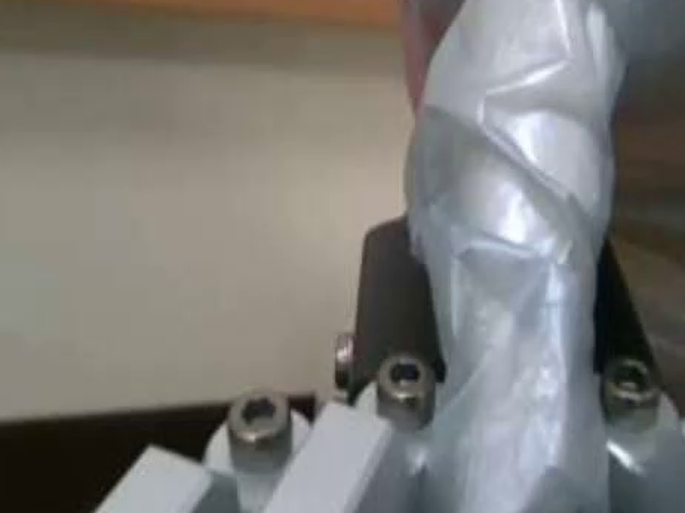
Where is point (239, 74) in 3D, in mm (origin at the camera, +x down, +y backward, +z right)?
(-56, -298, -41)

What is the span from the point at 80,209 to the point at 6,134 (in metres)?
0.035

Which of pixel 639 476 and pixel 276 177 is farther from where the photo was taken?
pixel 276 177

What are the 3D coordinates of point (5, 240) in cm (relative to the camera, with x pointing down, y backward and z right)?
(-0.5, -30.0, -13.3)

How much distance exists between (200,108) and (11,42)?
0.070 meters

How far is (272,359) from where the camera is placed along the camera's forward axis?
0.351 m

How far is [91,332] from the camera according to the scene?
32.1cm

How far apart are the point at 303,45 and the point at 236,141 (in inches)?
1.65

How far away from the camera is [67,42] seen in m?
0.277

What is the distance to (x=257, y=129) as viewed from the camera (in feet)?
1.018

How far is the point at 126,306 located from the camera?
0.321 metres

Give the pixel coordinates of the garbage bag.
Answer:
(513,294)

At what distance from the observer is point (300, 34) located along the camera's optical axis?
29.5cm

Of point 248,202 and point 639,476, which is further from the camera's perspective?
point 248,202

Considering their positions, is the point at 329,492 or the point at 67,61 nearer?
the point at 329,492

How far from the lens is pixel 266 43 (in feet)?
0.965

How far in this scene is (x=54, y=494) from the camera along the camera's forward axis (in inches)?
25.12

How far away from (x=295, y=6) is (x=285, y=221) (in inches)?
3.13
